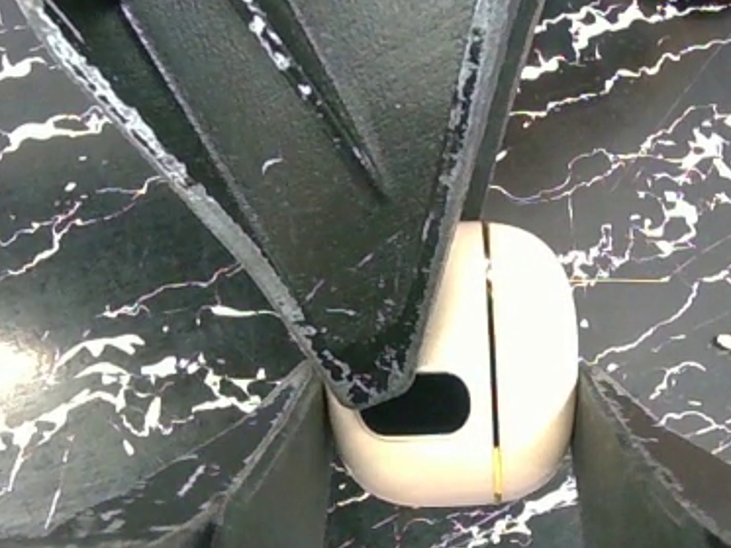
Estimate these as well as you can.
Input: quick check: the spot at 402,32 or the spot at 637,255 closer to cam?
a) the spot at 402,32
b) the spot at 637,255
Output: a
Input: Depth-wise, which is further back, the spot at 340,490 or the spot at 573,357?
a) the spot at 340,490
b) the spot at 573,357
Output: a
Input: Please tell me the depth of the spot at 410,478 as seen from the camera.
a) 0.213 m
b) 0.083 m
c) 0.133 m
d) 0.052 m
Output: c
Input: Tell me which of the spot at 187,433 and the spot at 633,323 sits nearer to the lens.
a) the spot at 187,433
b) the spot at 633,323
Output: a
